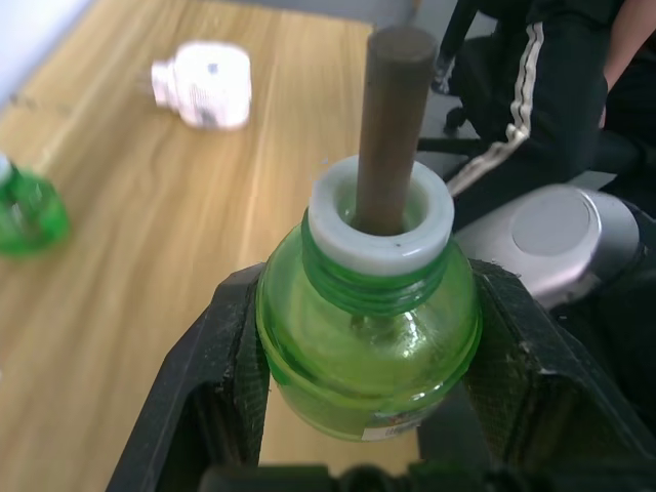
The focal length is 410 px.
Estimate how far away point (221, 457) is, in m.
0.06
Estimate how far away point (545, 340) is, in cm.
6.3
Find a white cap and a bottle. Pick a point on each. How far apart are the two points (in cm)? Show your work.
White cap: at (404, 253), depth ≈ 5.7 cm
Bottle: at (370, 318), depth ≈ 6.5 cm
Offset in the image plane ≈ 1.1 cm
Depth offset = 6.5 - 5.7 = 0.8 cm
Straight-line distance = √(offset in the image plane² + depth offset²) = √(1.1² + 0.8²) = 1.4 cm
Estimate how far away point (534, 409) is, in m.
0.06
